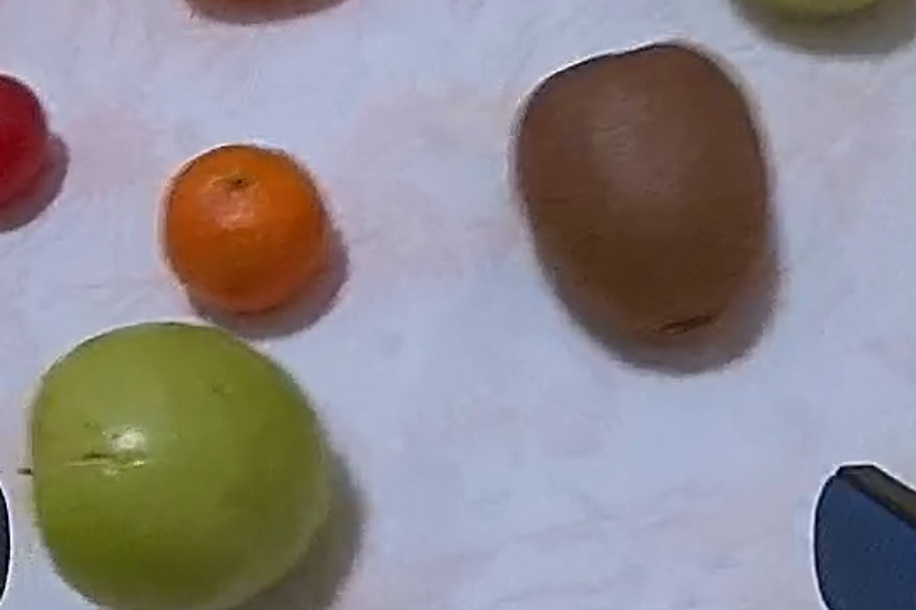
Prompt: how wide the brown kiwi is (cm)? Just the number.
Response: 5.0

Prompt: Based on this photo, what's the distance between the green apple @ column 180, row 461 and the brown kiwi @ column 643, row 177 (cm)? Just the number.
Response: 10.4

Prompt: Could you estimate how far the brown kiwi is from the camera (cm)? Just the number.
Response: 24.6

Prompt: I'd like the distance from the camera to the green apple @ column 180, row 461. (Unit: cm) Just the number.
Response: 20.5

